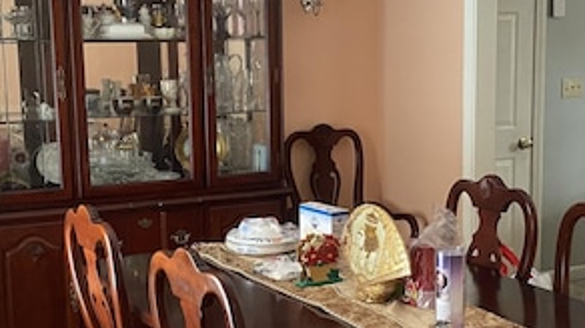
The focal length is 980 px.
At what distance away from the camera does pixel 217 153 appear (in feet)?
13.8

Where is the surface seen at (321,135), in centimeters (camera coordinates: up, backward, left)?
(14, -473, -14)

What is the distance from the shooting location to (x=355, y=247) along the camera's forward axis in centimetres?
261

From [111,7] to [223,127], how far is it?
0.70 m

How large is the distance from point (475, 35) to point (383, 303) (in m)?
1.99

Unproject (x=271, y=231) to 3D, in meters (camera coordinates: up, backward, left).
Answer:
(-0.21, -3.13, 0.07)

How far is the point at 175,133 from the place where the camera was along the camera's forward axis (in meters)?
4.17

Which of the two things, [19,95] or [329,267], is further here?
[19,95]

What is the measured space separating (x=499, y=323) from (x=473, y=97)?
79.2 inches

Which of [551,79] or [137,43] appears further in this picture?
[551,79]

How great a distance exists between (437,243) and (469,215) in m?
2.05

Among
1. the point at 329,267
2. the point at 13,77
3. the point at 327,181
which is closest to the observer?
the point at 329,267

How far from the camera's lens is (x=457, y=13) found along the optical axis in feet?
14.1

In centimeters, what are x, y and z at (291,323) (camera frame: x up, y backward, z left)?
(-40, -242, 0)

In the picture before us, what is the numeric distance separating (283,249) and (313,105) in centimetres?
179

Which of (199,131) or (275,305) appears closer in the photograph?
(275,305)

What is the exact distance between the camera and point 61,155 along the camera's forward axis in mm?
3886

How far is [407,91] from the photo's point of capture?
4.69 meters

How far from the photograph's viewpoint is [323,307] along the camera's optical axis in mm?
2525

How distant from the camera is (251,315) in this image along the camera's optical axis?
2.50 m

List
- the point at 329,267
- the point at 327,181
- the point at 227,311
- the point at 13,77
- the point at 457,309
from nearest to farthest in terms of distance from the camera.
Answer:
the point at 227,311 → the point at 457,309 → the point at 329,267 → the point at 13,77 → the point at 327,181

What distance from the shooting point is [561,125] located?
5.27 m

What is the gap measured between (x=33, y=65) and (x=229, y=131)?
34.8 inches
